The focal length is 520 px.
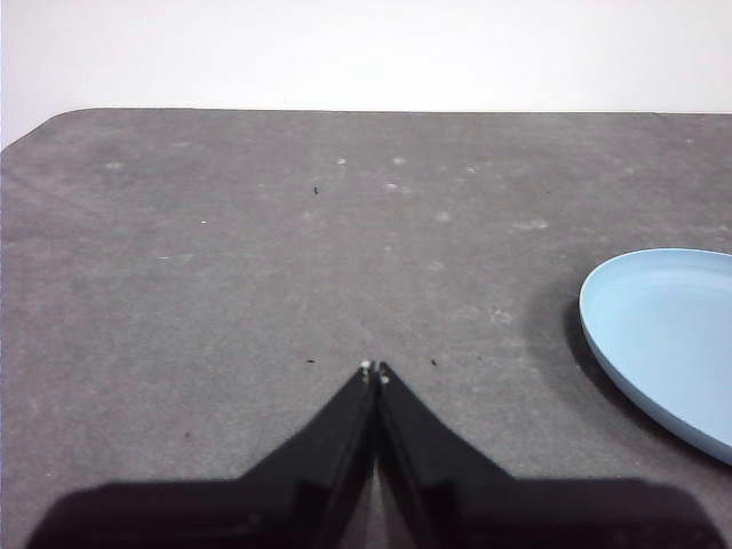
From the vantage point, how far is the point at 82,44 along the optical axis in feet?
2.202

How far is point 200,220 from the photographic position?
0.449m

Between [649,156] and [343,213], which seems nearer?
[343,213]

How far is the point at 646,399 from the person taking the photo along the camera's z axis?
25.8cm

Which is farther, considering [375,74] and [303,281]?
[375,74]

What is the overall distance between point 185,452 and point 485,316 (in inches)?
7.97

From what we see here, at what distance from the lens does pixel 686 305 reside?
36.0 cm

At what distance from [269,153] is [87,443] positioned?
40.2 cm

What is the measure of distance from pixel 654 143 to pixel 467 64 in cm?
26.6

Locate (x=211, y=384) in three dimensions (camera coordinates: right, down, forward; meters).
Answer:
(-0.091, 0.061, 0.288)

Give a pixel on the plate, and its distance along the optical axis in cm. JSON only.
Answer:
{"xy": [669, 332], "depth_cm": 33.7}

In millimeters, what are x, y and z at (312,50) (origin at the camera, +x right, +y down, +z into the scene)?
(-83, -301, 699)

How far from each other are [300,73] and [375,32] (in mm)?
115

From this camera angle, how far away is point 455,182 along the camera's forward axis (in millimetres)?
539

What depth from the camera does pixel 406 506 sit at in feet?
0.278

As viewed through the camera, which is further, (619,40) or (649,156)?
(619,40)

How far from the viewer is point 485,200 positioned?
0.506 metres

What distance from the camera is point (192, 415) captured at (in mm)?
270
